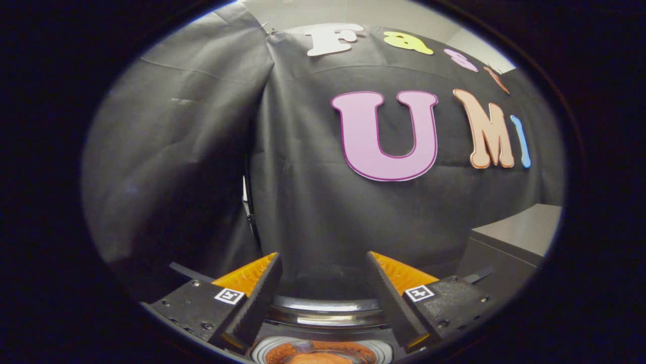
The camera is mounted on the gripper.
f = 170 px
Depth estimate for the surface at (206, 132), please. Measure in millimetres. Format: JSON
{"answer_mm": 232}

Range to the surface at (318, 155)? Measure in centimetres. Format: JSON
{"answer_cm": 36.6}

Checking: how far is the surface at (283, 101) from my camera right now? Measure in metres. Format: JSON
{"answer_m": 0.364}

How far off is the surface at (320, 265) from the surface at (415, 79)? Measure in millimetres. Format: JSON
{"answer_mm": 605}

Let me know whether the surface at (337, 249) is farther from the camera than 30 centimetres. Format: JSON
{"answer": true}

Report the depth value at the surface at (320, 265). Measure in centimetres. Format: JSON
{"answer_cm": 36.5}

